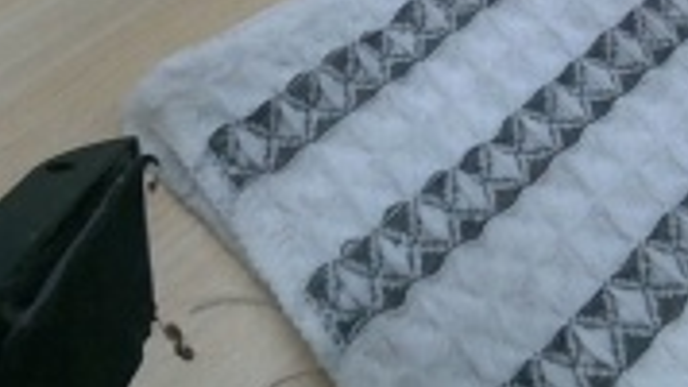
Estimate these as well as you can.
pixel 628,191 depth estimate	167 millimetres
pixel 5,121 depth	170 millimetres
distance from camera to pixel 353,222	162 millimetres
